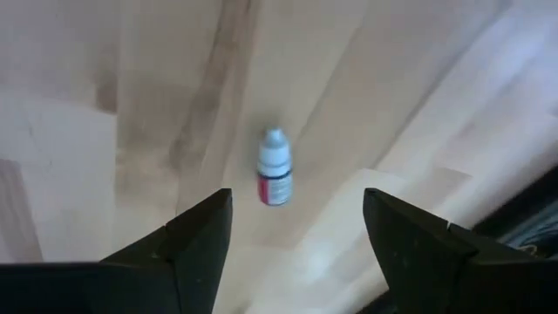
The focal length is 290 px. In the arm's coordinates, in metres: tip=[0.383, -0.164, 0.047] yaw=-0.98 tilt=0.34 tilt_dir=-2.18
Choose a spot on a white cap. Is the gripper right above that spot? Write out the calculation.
White cap: at (274, 162)
Going straight down, the gripper lands at: (289, 144)
Error right in the picture ≈ -0.007 m
Error up in the picture ≈ -0.007 m
Picture right, in the arm's axes = (cos(yaw), sin(yaw)) = (cos(-0.98), sin(-0.98)) = (0.557, -0.830)
Picture up, in the arm's axes = (-sin(yaw), cos(yaw)) = (0.830, 0.557)
Move = error right × picture right + error up × picture up = -0.007 × (0.557, -0.830) + (-0.007) × (0.830, 0.557) = (-0.010, 0.002) m
Target = tip + move = (0.383, -0.164) + (-0.010, 0.002) = (0.373, -0.162) m
Length of the move = √((-0.010)² + 0.002²) = 0.010 m
Lined up (within 0.02 m)? 0.010 < 0.02, so yes
